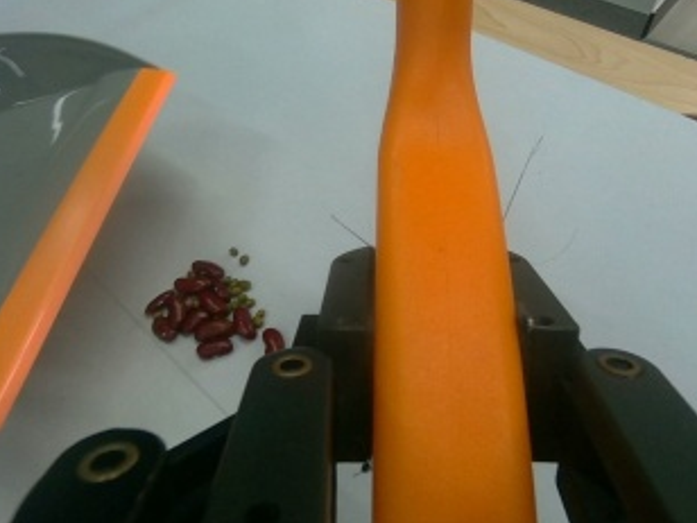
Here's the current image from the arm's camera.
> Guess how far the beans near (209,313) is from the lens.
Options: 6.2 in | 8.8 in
8.8 in
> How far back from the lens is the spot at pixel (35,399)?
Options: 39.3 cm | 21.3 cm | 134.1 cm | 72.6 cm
21.3 cm
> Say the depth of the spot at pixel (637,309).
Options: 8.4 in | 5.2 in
8.4 in
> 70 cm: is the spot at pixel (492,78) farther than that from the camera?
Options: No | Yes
No
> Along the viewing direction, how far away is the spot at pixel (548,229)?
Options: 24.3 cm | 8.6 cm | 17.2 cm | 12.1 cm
24.3 cm
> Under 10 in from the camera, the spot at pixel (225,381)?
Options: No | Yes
Yes
